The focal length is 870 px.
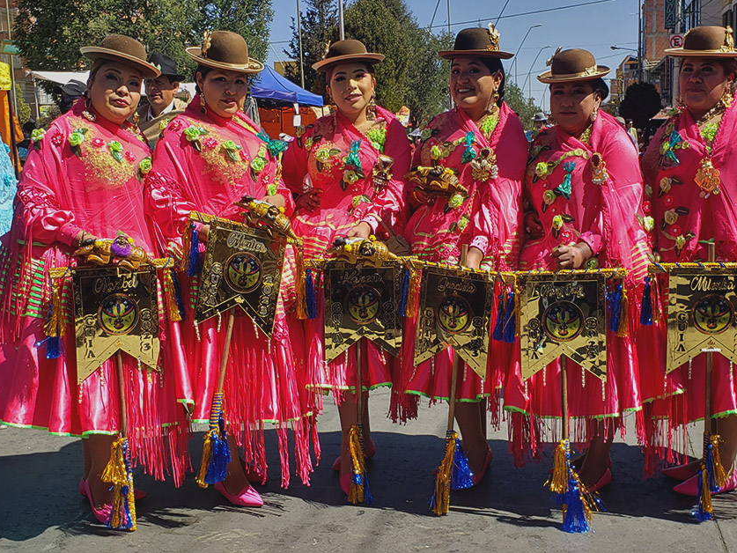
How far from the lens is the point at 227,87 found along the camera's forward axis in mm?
3888

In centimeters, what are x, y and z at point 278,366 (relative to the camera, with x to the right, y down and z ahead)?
(-40, 40, 388)

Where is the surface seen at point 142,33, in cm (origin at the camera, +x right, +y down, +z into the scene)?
(-444, -476, 1714)

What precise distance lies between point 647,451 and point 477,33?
1.99 meters

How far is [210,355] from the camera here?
379cm

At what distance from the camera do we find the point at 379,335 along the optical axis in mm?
3875

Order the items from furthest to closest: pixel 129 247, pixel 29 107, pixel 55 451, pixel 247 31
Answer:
pixel 29 107 > pixel 247 31 > pixel 55 451 > pixel 129 247

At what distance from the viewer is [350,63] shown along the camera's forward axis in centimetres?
403

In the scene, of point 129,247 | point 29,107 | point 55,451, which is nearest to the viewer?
point 129,247

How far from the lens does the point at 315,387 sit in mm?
3854

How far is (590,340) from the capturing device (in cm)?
360

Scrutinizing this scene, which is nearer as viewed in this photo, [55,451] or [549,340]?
[549,340]

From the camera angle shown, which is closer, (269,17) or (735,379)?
(735,379)

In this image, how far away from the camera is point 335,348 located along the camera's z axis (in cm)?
386

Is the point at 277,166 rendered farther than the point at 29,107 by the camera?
No

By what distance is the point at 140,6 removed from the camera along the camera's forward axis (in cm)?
1722

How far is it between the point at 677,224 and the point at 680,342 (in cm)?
52

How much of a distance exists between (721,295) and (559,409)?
0.82m

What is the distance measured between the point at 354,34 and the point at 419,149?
96.1 feet

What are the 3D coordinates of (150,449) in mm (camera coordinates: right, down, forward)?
(-939, 744, 3758)

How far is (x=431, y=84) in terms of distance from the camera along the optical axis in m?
42.0

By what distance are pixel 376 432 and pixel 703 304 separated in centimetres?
211

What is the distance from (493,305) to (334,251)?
0.73 m
